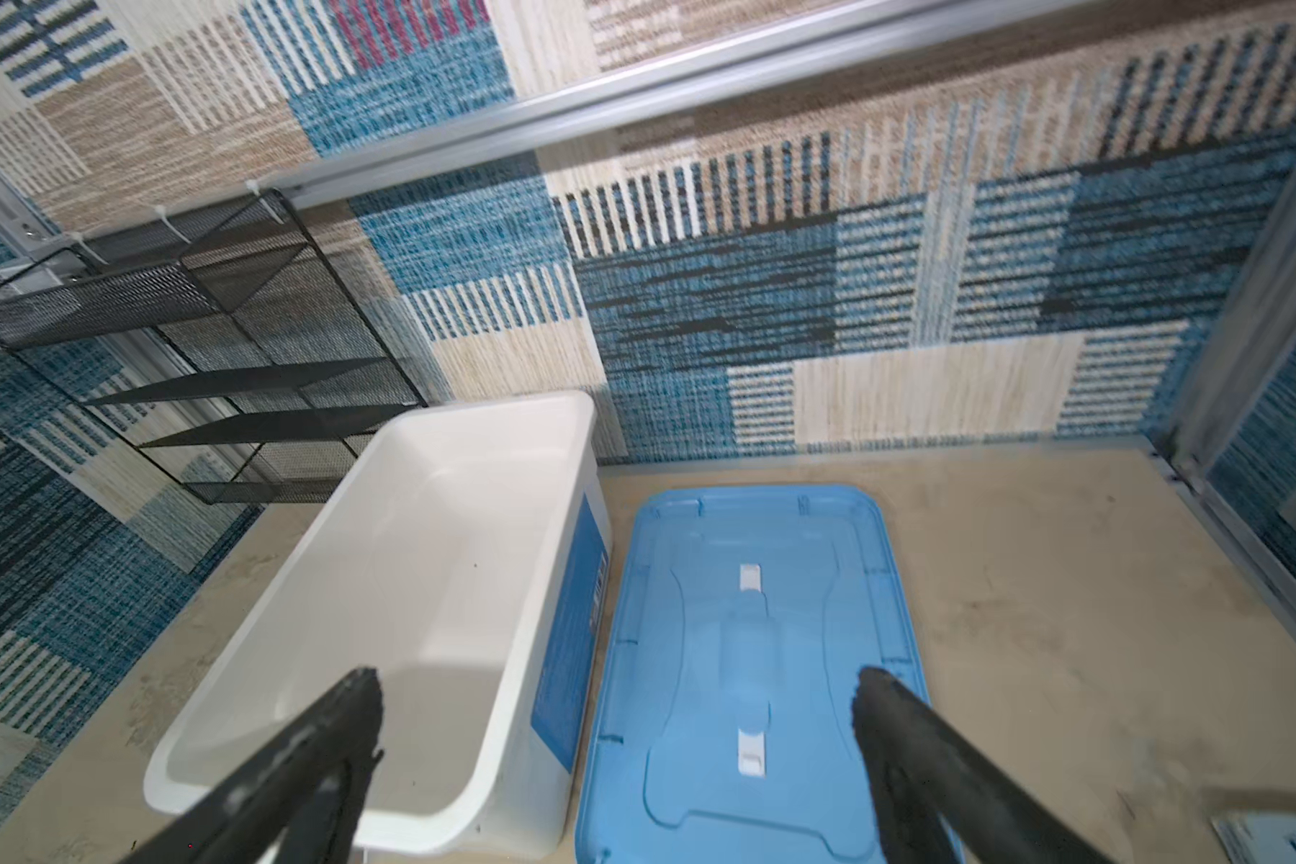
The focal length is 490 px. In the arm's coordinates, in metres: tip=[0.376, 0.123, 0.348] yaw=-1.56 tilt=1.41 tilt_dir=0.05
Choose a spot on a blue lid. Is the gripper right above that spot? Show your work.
Blue lid: pixel (762, 595)
Going straight down, the gripper lands: below the picture
Offset right in the picture ≈ 0.064 m
Offset up in the picture ≈ 0.225 m
Picture right, in the arm's axes = (cos(yaw), sin(yaw)) = (cos(-1.56), sin(-1.56)) = (0.011, -1.000)
Picture up, in the arm's axes = (-sin(yaw), cos(yaw)) = (1.000, 0.011)
Move = offset right × picture right + offset up × picture up = 0.064 × (0.011, -1.000) + 0.225 × (1.000, 0.011) = (0.226, -0.062) m
Goal = tip + move = (0.376, 0.123) + (0.226, -0.062) = (0.602, 0.061) m
Length of the move = √(0.226² + (-0.062)²) = 0.234 m
Lined up (within 0.02 m)? 0.234 ≥ 0.02, so no
